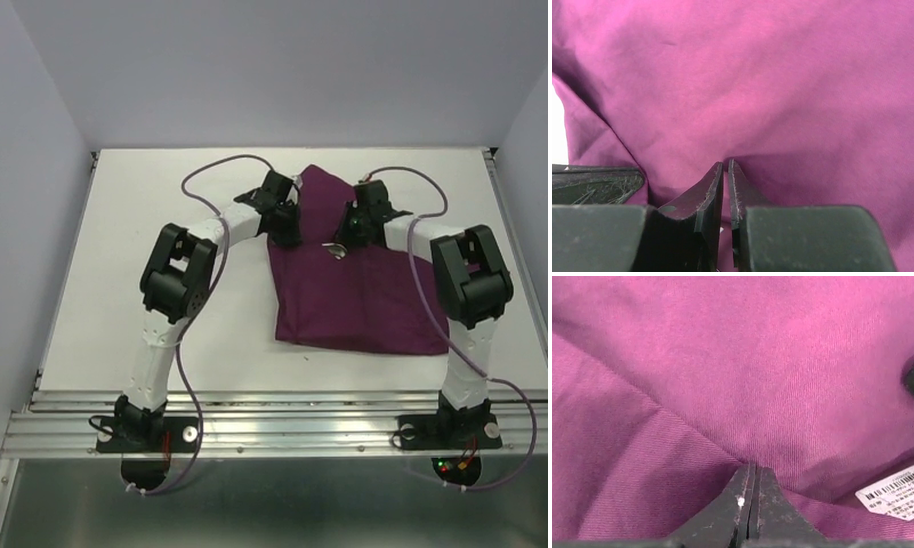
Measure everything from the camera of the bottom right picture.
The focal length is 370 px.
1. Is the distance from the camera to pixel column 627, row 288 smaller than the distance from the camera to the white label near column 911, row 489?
Yes
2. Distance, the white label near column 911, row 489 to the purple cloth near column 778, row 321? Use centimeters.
9 centimeters
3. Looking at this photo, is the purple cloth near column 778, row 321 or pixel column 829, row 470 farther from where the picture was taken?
Pixel column 829, row 470
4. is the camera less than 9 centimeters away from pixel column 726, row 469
No
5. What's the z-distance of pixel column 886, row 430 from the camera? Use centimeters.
16 centimeters
